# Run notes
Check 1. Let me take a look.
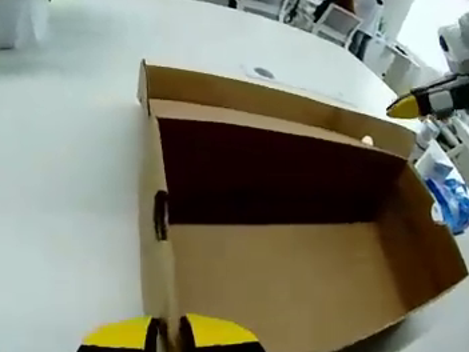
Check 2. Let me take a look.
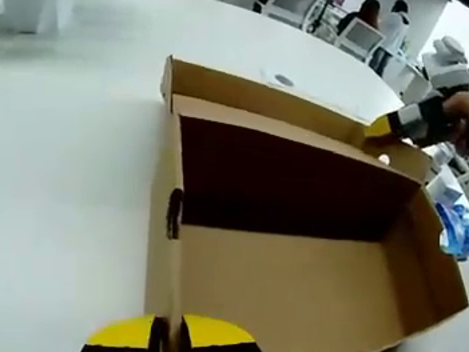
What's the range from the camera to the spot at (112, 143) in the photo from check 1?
26.9 cm.

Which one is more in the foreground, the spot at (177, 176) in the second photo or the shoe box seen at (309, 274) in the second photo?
The spot at (177, 176) in the second photo.

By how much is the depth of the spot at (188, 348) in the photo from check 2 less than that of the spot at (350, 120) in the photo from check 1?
30.5 cm.

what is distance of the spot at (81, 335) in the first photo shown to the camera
14.3 cm.

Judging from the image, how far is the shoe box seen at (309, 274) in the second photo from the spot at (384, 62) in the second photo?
379.0 cm.

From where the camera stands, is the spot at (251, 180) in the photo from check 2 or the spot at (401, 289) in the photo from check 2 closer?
The spot at (251, 180) in the photo from check 2.

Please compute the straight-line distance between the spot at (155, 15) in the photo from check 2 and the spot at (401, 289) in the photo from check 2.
68.2 cm.

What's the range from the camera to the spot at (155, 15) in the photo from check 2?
56.1 cm.

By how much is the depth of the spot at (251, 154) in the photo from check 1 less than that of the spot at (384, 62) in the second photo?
288.3 cm.

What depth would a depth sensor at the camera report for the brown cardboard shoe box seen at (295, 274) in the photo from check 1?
22.7 cm.

